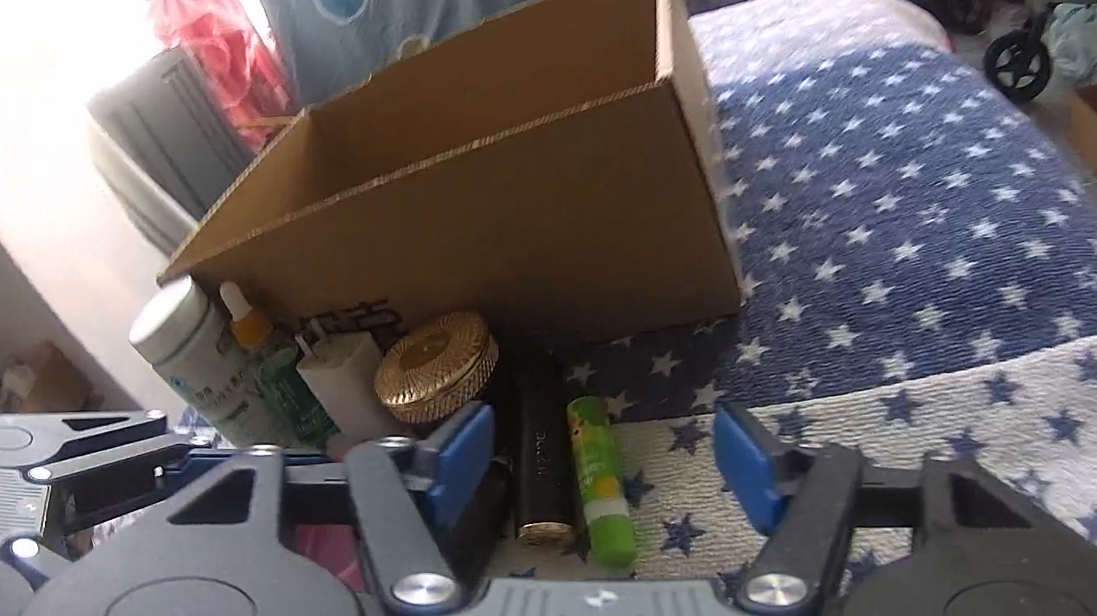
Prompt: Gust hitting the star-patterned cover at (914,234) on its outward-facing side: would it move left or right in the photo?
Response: Left

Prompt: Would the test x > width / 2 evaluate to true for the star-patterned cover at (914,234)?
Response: Yes

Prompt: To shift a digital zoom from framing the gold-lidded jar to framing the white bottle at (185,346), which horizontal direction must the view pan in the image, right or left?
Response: Left

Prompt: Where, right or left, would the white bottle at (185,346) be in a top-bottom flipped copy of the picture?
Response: Left

